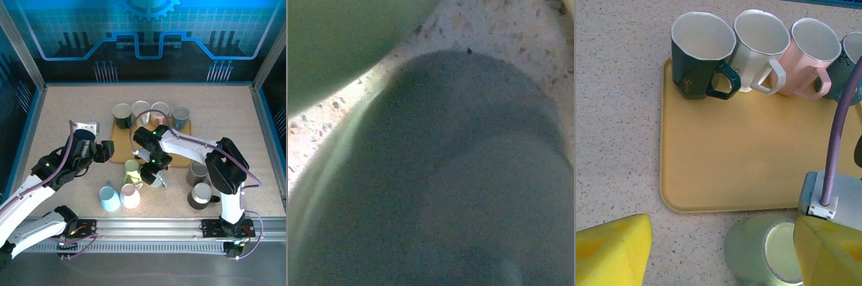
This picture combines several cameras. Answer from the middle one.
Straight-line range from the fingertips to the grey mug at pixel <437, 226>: 3.0cm.
